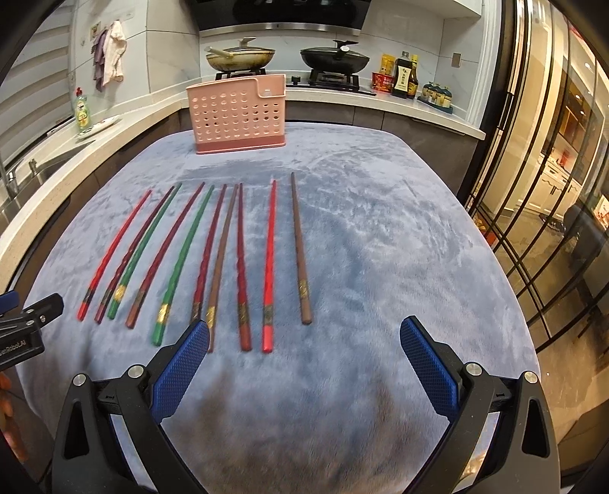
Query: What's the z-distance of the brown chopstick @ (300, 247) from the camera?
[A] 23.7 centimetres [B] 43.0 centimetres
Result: A
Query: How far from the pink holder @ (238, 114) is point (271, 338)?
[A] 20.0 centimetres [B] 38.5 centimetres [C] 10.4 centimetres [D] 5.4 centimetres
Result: B
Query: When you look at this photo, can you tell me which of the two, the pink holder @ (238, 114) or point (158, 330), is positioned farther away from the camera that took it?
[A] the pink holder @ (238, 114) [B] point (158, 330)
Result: A
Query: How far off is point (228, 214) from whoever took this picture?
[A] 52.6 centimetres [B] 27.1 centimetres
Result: B
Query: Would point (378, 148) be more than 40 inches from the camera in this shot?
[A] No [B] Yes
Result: A
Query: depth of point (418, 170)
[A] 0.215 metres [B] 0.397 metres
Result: B
